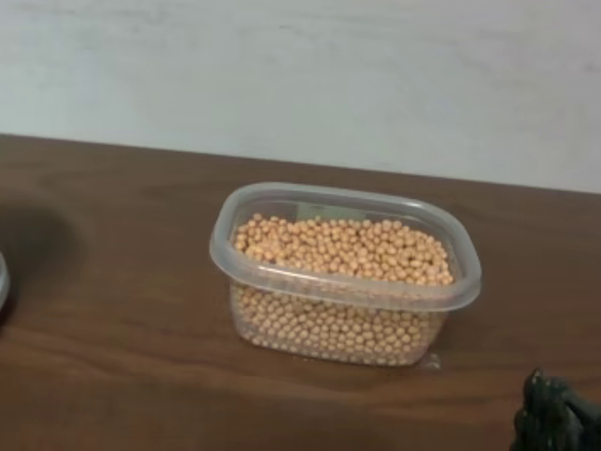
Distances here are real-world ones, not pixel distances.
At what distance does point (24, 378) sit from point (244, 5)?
1.320 ft

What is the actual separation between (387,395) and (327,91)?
1.155 ft

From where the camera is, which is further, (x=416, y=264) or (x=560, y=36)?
(x=560, y=36)

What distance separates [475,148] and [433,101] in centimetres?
7.4

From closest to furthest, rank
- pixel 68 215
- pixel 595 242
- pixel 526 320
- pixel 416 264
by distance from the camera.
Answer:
pixel 416 264 → pixel 526 320 → pixel 68 215 → pixel 595 242

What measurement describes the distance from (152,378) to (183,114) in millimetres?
350

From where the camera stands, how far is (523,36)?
1.871ft

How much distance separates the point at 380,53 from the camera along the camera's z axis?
57.3 cm

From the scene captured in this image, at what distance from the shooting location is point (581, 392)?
35.7 centimetres

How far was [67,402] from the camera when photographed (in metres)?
0.296

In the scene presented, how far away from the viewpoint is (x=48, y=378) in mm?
309

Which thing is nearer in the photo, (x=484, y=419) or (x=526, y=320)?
(x=484, y=419)

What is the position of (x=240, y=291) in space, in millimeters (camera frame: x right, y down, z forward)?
(-36, 40, 328)

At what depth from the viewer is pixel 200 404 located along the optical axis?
30.8 cm

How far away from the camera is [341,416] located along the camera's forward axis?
31.4 cm

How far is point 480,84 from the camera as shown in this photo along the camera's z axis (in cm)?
59.1

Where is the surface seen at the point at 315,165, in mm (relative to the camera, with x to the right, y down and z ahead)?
(15, -66, 623)

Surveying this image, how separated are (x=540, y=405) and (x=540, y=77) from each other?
569 mm

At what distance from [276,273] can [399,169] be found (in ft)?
1.195

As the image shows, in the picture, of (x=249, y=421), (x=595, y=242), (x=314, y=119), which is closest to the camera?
(x=249, y=421)

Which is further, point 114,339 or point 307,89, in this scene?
point 307,89

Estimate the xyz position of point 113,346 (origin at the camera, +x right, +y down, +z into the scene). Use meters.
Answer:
(-0.120, 0.077, 0.340)

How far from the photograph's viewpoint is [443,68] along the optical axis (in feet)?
1.912
